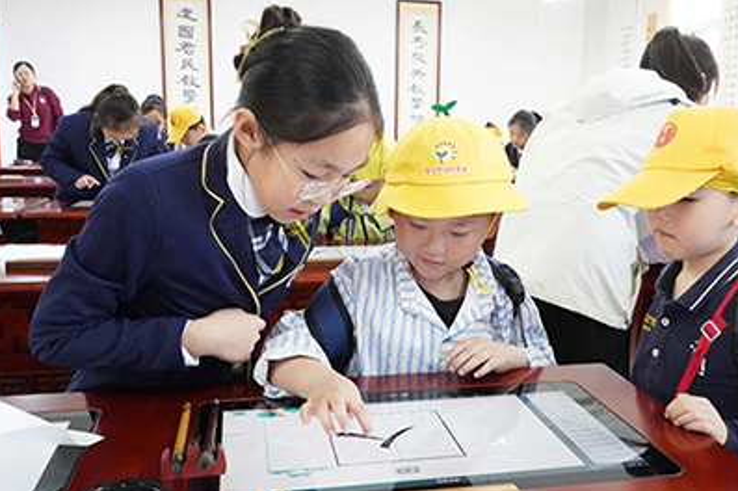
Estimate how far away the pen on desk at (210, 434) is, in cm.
82.1
